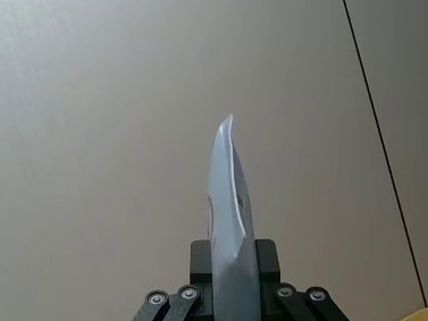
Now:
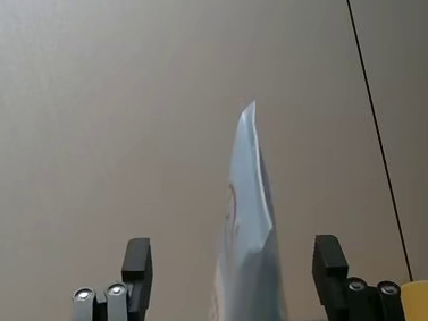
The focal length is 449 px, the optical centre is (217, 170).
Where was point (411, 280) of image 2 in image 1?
[425, 303]
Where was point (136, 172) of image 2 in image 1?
[152, 205]
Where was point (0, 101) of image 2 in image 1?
[20, 140]
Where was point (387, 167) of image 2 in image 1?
[397, 191]
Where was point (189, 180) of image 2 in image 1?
[202, 211]
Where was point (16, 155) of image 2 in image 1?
[36, 192]
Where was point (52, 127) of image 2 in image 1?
[70, 163]
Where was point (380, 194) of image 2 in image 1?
[391, 218]
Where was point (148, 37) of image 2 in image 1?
[160, 73]
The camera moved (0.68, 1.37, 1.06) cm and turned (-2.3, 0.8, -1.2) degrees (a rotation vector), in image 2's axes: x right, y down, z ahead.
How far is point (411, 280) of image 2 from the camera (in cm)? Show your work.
Same point in image 1: (425, 303)
Lens distortion: small
Corrected for the turn = (425, 303) rotated by (2.3, -0.8, 1.2) degrees = (413, 287)
Shift in y = 287 - 280 = 7 px, too small to triangulate
Depth ~ 61.5 cm
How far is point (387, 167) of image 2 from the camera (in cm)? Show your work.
Same point in image 1: (397, 191)
Lens distortion: small
Corrected for the turn = (397, 191) rotated by (2.3, -0.8, 1.2) degrees = (389, 177)
Shift in y = 177 - 167 = 10 px
Pixels from centre = 177 - 170 = 7 px
Depth = (focal length * move down - pixels from centre * move ahead) / shift = (449 * 1.37 - 7 * 1.06) / 10 = (615.13 - 7.42) / 10 = 607.71 / 10 = 60.8 cm
